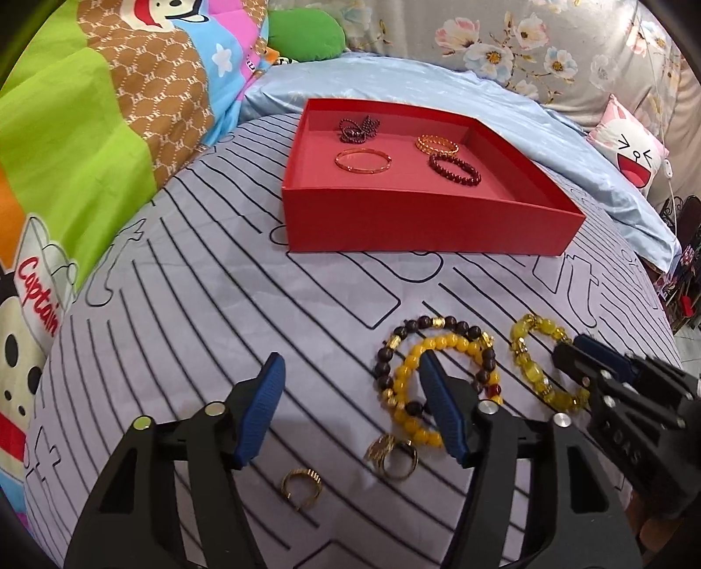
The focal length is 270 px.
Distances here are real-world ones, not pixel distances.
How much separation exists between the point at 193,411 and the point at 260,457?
4.1 centimetres

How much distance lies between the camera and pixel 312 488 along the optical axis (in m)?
0.093

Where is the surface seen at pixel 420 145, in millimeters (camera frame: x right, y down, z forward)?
(89, -175, 300)

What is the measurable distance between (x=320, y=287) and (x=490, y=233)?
123 mm

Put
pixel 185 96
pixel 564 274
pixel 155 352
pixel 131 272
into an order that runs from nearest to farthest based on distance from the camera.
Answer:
pixel 155 352
pixel 131 272
pixel 564 274
pixel 185 96

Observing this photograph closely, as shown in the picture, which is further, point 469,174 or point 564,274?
point 469,174

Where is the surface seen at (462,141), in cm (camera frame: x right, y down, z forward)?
(16.6, -21.1, 33.2)

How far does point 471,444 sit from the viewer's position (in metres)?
0.062

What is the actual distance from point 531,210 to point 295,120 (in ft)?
1.135

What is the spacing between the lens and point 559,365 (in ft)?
0.424

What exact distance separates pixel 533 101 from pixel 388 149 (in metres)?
1.111

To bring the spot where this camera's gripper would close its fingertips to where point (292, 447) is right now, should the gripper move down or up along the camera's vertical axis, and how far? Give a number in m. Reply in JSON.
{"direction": "down", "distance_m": 0.039}

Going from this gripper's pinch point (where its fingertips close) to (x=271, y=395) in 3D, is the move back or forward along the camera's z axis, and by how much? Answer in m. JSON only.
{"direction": "back", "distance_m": 0.036}

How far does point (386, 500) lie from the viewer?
0.091 m

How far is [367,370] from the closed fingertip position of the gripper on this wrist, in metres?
0.012

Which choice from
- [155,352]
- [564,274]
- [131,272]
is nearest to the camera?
[155,352]

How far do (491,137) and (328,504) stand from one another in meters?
0.396

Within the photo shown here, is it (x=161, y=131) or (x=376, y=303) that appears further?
(x=161, y=131)

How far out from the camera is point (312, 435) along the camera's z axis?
109 millimetres

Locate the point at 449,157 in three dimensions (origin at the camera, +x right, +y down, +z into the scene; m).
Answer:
(0.121, -0.155, 0.288)

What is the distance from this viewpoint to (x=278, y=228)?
188 millimetres

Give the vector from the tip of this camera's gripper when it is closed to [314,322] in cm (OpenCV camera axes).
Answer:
(-1.9, -1.4, 1.5)

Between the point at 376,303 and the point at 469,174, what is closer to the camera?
the point at 376,303

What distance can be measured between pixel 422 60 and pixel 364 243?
114.8 centimetres

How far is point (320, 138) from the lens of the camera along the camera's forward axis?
0.297 metres

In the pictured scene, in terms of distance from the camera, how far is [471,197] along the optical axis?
0.143 meters

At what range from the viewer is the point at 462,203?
0.482ft
